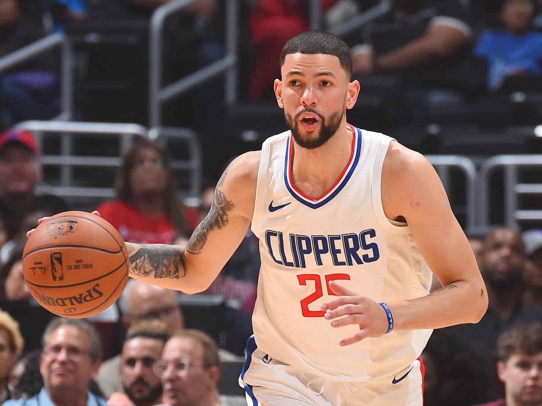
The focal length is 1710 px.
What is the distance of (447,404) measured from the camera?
11.9 meters

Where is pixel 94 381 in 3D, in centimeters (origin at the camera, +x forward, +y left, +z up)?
(1163, 120, -121)

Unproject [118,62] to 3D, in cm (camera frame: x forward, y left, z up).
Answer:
(1817, 161, 149)

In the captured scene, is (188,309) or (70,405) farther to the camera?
(188,309)

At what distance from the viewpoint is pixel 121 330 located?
12764 millimetres

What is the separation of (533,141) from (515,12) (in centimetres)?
225

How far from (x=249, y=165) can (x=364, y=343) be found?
0.96 m

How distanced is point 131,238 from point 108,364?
9.05 ft

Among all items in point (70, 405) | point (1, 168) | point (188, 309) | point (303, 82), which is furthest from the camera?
point (1, 168)

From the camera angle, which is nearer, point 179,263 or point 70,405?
point 179,263

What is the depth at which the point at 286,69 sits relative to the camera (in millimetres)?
6867

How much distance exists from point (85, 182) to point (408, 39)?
12.6ft

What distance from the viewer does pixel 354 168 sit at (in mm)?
6996

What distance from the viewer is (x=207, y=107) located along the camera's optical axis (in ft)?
64.8

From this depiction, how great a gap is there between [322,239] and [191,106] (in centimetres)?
1328

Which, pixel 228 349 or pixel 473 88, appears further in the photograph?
pixel 473 88

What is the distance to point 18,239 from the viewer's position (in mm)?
14537

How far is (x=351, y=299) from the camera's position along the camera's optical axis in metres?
5.83

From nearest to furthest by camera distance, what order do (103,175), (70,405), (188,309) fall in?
(70,405) → (188,309) → (103,175)

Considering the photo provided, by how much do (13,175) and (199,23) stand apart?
493cm

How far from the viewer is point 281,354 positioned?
7156 millimetres

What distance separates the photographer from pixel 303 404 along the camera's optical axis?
22.6 ft

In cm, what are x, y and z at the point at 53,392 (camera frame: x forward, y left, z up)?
(1059, 135, -117)
